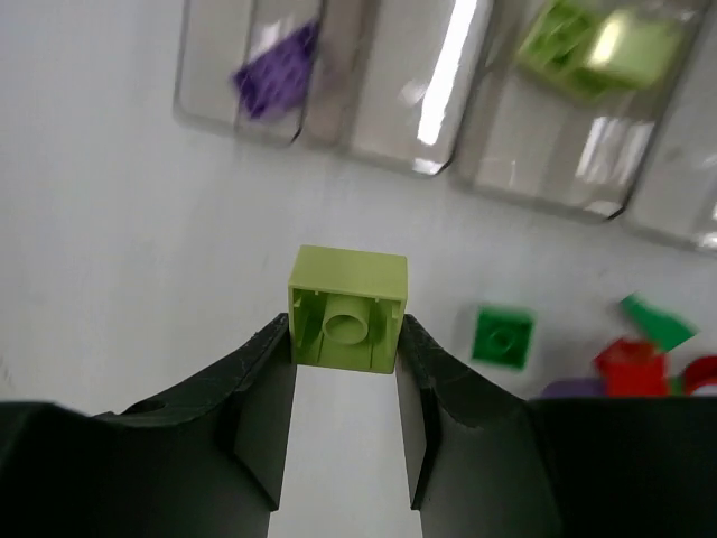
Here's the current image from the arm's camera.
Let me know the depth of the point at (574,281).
25.7cm.
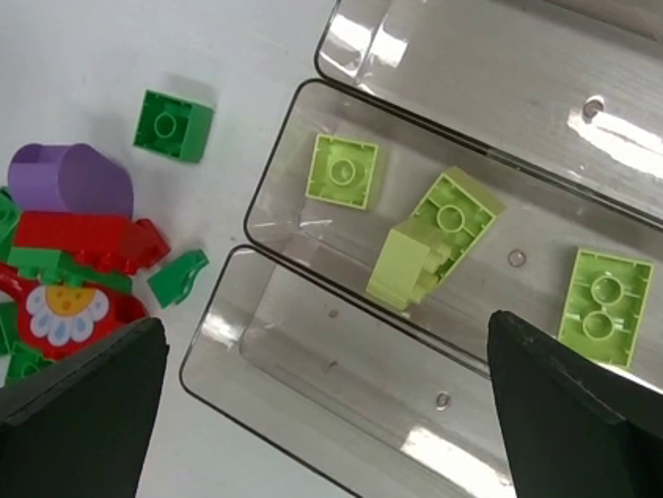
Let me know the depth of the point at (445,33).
30.4cm.
